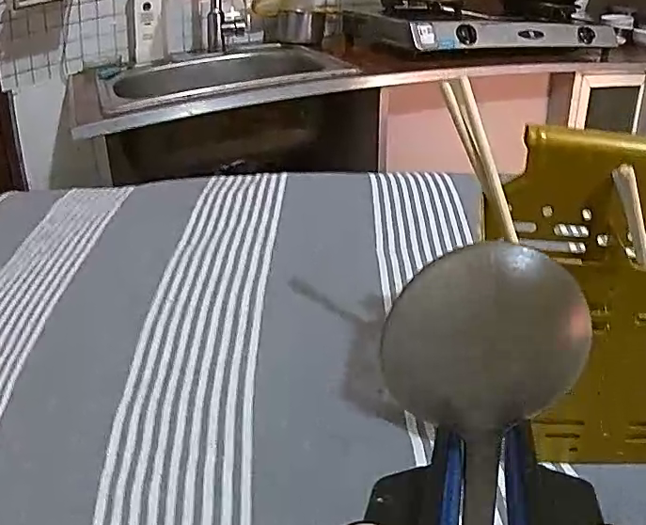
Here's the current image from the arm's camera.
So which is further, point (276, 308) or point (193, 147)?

Point (193, 147).

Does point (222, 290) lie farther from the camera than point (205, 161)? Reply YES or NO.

NO.

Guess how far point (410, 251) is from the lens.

0.490 m.

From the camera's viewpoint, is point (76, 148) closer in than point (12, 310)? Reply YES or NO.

NO.

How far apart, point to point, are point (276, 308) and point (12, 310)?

0.231 m.

